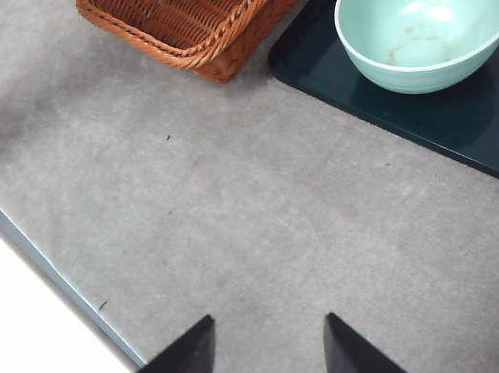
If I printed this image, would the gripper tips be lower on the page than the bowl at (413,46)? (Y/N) Y
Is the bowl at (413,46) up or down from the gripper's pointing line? up
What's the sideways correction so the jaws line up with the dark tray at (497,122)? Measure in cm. right 16.3cm
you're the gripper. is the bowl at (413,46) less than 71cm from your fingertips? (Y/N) Y
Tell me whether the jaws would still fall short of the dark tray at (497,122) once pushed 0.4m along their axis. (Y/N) N
